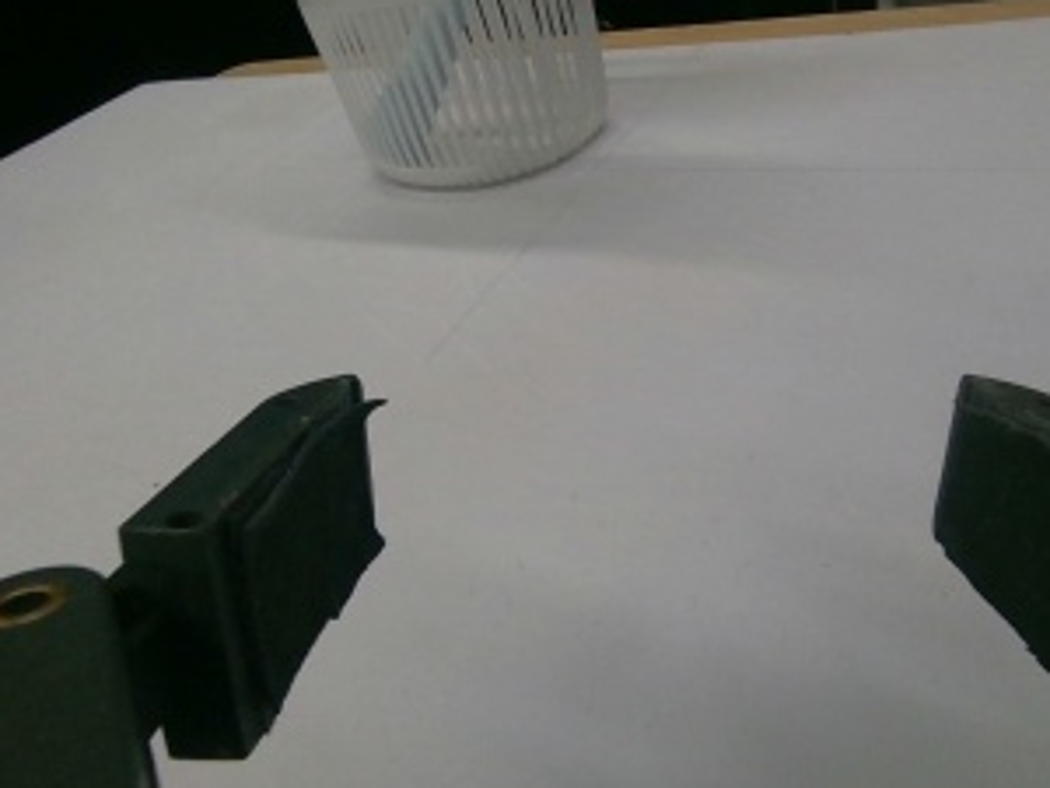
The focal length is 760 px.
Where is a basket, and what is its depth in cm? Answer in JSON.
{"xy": [463, 57], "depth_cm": 30.1}
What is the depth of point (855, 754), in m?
0.134
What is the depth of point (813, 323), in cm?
22.3
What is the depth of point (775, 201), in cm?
28.2
